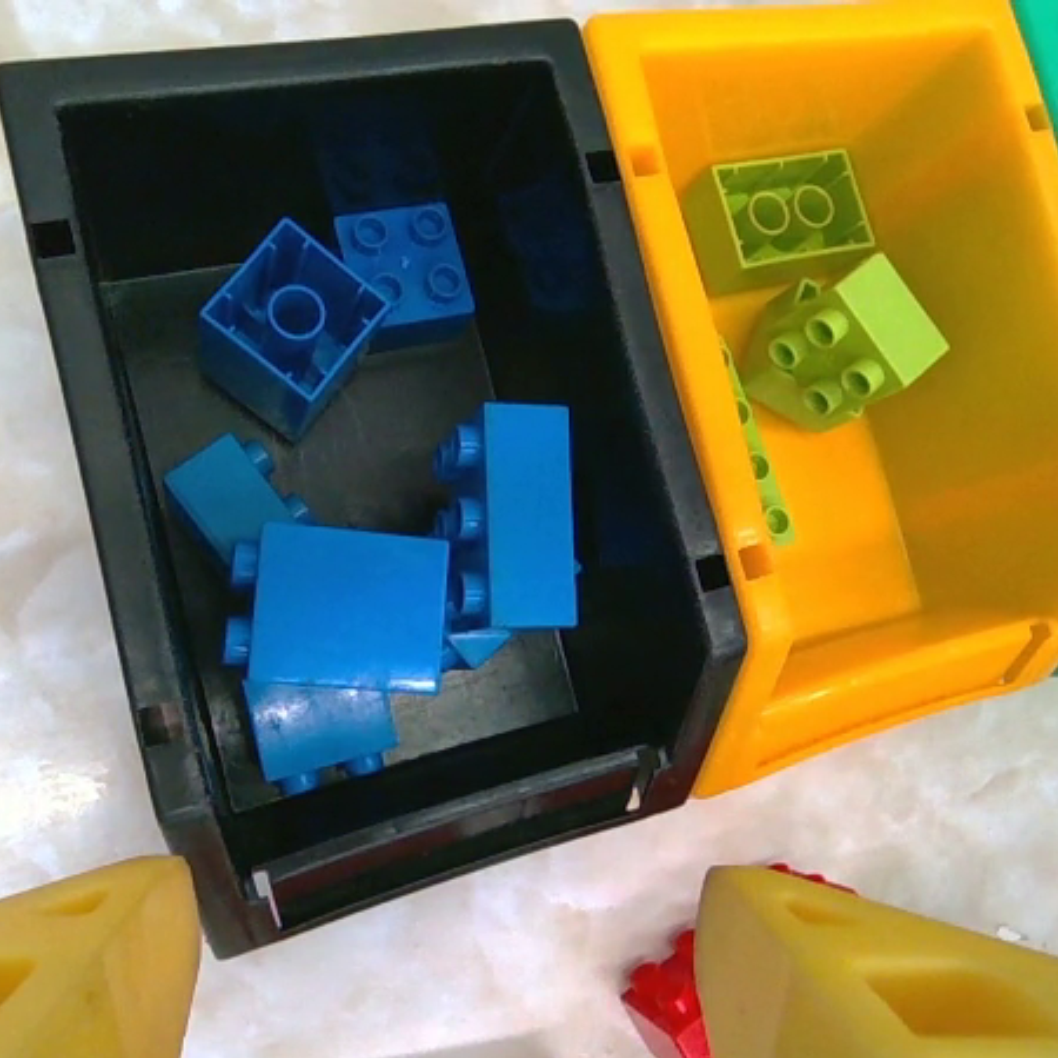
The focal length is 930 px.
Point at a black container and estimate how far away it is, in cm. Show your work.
Position in the image: (156, 163)
Edge pixels: (92, 516), (669, 372)
Size in pixels = √((669 − 92)² + (516 − 372)²) = 595 px
Physical size ≈ 11.8 cm
Depth = focal length × physical size / size in pixels = 930 × 11.8 / 595 = 18.4 cm
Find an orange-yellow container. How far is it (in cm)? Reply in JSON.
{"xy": [976, 516], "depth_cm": 26.4}
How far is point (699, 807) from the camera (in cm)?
26.9
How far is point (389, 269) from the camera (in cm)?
24.1
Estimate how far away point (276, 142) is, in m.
0.20
